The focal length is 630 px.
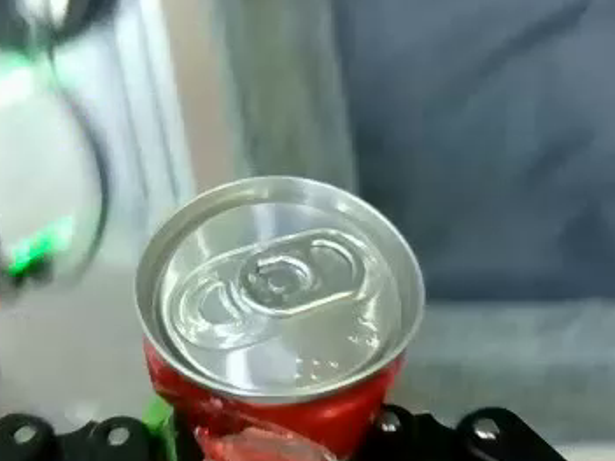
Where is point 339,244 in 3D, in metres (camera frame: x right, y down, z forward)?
(0.006, 0.003, 0.122)

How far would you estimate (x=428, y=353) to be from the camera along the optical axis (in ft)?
1.19

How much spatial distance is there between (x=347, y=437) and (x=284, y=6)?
0.816 ft

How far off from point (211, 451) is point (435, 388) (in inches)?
10.14

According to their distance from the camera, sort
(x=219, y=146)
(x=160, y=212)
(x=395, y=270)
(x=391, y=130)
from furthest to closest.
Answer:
(x=160, y=212)
(x=219, y=146)
(x=391, y=130)
(x=395, y=270)

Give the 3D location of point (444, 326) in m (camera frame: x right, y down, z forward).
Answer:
(0.079, 0.056, 0.362)

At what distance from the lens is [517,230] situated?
12.99 inches

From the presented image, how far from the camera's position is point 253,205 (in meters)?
0.13

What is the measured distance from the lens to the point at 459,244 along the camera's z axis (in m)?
0.34

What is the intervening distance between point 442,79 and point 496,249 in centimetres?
9.7

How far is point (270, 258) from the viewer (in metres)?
0.12

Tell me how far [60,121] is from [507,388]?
0.42 metres

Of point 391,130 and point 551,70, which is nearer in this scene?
point 551,70

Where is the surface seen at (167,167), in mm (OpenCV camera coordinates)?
(-122, -55, 542)

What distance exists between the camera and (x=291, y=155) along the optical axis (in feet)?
1.09

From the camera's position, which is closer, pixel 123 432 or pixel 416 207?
pixel 123 432

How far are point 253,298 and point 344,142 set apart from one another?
230 millimetres

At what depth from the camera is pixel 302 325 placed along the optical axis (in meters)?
0.11

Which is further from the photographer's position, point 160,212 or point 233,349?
point 160,212

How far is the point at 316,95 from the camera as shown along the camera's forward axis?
12.90 inches

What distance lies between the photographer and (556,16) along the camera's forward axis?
0.28 metres

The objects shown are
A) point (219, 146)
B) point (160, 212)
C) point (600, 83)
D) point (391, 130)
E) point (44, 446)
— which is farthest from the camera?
point (160, 212)

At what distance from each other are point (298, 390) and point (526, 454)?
0.133 ft
